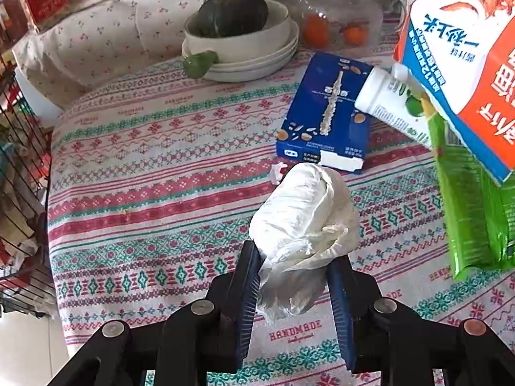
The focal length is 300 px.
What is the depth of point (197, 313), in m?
0.07
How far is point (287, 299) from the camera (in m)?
0.11
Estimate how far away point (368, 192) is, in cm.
29.5
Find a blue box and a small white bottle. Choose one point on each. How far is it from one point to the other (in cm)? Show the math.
Blue box: at (324, 129), depth: about 31.2 cm
Small white bottle: at (383, 98), depth: about 29.1 cm
Gap across the image: about 6.6 cm
Depth gap = 31.2 - 29.1 = 2.1 cm
Straight-line distance = sqrt(gap across the image^2 + depth gap^2) = sqrt(6.6^2 + 2.1^2) = 6.9 cm
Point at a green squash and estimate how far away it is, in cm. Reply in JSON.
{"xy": [237, 12], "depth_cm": 35.6}
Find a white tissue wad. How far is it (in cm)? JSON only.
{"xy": [305, 226], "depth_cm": 10.3}
